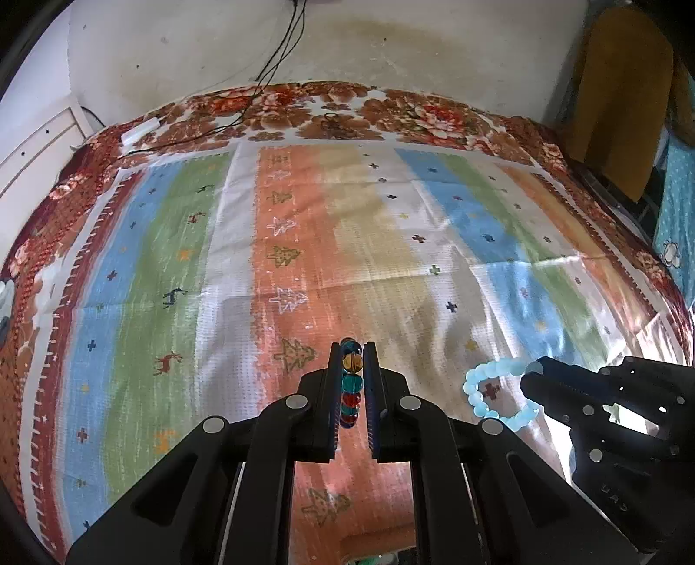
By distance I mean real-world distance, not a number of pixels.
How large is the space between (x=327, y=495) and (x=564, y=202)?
36.84 inches

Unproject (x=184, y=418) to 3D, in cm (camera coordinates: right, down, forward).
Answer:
(-15.6, 12.2, 19.0)

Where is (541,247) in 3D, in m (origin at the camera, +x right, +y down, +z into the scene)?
(0.375, -0.079, 0.427)

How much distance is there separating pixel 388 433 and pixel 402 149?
66.1 cm

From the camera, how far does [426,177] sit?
1.671 feet

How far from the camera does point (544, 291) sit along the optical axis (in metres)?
0.350

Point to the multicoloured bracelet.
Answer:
(351, 383)

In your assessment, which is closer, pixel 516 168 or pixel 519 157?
pixel 516 168

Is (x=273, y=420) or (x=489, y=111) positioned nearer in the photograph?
(x=273, y=420)

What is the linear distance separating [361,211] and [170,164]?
46.8cm

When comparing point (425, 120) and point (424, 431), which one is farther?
point (425, 120)

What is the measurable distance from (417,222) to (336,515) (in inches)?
15.61

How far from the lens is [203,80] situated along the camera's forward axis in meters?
0.585

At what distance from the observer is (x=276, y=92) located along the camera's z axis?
670 mm

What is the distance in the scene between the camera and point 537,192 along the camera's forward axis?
1.977 feet

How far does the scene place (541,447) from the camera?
0.193m

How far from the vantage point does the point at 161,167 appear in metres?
0.453

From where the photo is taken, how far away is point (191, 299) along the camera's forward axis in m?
0.272
